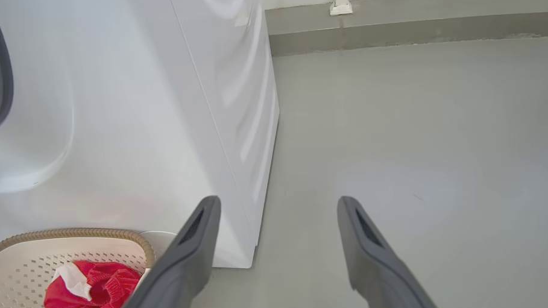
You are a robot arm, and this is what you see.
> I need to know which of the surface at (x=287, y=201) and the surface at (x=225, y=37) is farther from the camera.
the surface at (x=287, y=201)
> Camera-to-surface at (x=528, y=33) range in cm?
~90.3 centimetres
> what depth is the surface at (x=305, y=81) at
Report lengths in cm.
~90.9 centimetres
